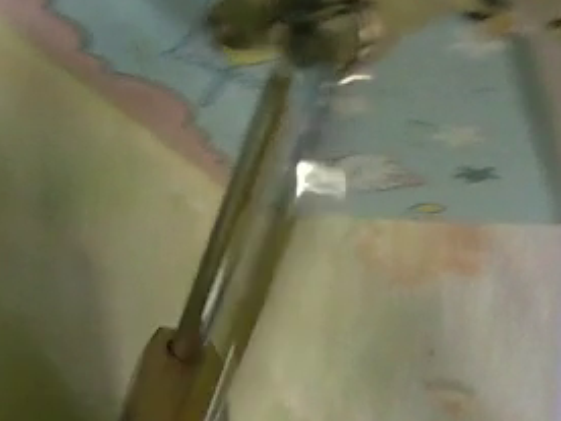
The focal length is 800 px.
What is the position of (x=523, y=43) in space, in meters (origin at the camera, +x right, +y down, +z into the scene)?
(0.024, -0.016, 0.080)

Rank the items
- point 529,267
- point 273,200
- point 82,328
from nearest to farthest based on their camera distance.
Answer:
point 273,200, point 82,328, point 529,267

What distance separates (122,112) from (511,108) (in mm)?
56

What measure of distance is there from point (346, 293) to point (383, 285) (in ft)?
0.098

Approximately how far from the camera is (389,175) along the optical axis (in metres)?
0.128

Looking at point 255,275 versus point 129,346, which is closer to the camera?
point 255,275

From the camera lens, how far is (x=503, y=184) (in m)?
0.121

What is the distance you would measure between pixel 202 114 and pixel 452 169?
37mm

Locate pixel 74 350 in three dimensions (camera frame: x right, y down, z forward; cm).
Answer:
(-2.9, 2.0, 11.1)

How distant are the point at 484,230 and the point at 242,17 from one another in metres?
0.295

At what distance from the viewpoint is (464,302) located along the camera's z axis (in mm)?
325

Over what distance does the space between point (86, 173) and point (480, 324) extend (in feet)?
0.891

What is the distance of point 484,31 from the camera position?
0.079 m

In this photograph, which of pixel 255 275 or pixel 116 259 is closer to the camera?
pixel 255 275

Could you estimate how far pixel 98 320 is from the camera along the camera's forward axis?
0.116 meters

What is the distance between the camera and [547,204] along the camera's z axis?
127mm

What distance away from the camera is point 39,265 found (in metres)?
0.104

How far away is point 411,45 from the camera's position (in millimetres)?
84

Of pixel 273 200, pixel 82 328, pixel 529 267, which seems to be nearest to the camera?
pixel 273 200

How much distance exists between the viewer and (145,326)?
0.416 ft

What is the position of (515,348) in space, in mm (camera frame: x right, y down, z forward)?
(123, 73, 433)

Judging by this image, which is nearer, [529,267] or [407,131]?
[407,131]

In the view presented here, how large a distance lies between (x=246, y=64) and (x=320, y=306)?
10.7 cm
